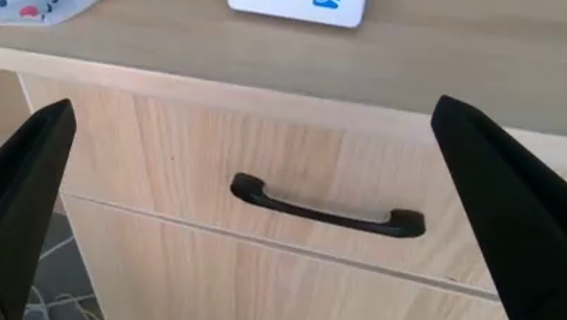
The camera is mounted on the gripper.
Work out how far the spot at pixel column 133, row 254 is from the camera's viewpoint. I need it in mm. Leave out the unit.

457

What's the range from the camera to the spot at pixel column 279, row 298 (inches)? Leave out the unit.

18

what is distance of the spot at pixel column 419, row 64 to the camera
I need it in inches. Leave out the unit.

12

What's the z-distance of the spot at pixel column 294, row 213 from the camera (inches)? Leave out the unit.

13

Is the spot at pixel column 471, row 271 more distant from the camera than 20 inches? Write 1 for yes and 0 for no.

0

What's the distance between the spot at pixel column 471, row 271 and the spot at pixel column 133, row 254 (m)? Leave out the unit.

0.30

